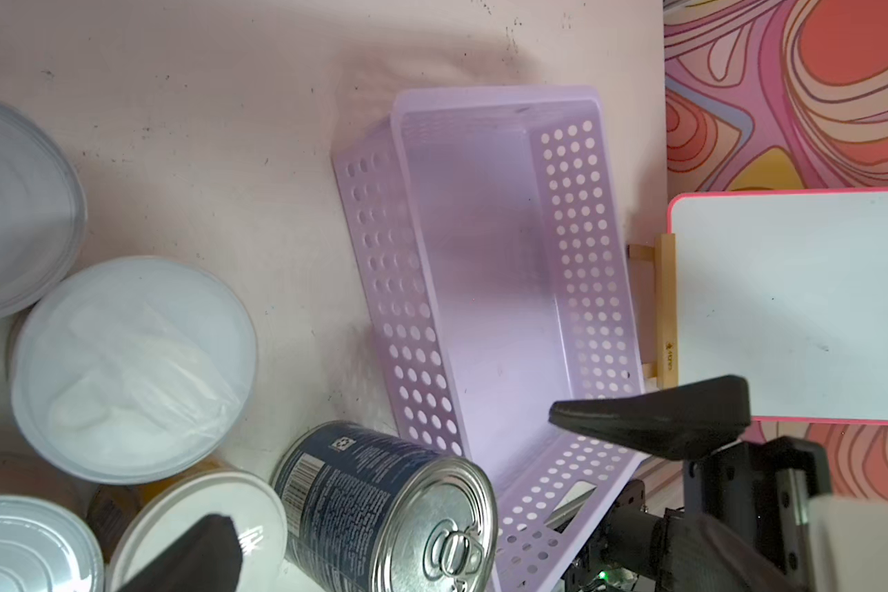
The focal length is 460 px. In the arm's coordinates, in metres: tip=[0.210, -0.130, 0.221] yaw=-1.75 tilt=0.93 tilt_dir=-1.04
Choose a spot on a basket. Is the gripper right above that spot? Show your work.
Basket: pixel (399, 276)
Spot straight below the gripper: (227, 438)
Offset right in the image ≈ 0.110 m
Offset up in the image ≈ 0.070 m
Image right, in the arm's axes = (cos(yaw), sin(yaw)) = (cos(-1.75), sin(-1.75)) = (-0.178, -0.984)
Image up, in the arm's axes = (-sin(yaw), cos(yaw)) = (0.984, -0.178)
Move = offset right × image right + offset up × image up = 0.110 × (-0.178, -0.984) + 0.070 × (0.984, -0.178) = (0.049, -0.121) m
New position = tip + move = (0.210, -0.130) + (0.049, -0.121) = (0.259, -0.251) m
Distance to move = √(0.049² + (-0.121)²) = 0.131 m
Lined up (within 0.02 m)? 0.131 ≥ 0.02, so no
